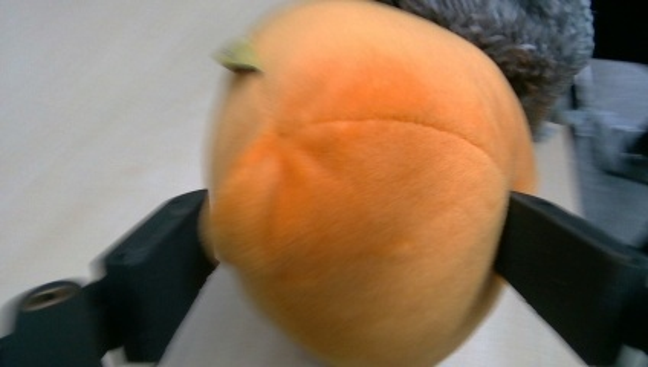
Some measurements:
What's the depth of the round orange plush fruit at [359, 190] in this frame?
Answer:
2.6 inches.
quick check: the point at [537, 211] or the point at [602, 196] closer to cam?
Answer:
The nearer one is the point at [537, 211].
Depth check: which is nearer the camera, the point at [6, 136] or the point at [272, 303]?
Answer:
The point at [272, 303], by the look of it.
